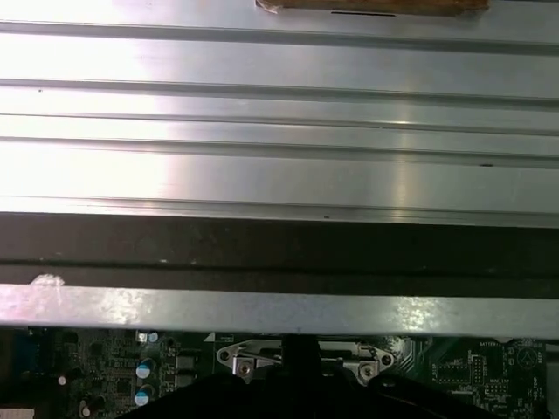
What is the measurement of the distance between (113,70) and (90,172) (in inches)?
2.82

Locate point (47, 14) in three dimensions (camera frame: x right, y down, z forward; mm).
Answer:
(-159, -137, 236)

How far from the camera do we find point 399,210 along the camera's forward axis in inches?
9.40

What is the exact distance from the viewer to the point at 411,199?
23.8 cm

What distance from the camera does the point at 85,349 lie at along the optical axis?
200 mm

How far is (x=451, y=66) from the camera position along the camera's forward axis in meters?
0.237

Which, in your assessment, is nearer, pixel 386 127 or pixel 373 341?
pixel 373 341

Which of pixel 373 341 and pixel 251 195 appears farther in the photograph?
pixel 251 195

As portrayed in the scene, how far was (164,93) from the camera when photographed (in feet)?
0.783

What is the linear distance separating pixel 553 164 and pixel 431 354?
16.1cm

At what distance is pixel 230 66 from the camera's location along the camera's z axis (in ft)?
0.776

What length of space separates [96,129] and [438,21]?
24.7cm

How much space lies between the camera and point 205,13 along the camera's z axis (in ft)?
0.782

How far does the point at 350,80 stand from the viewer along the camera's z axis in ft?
0.777

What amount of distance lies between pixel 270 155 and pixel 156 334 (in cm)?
13.3

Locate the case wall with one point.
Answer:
[279,310]

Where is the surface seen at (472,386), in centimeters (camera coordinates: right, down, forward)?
(11.5, 10.2, 20.2)
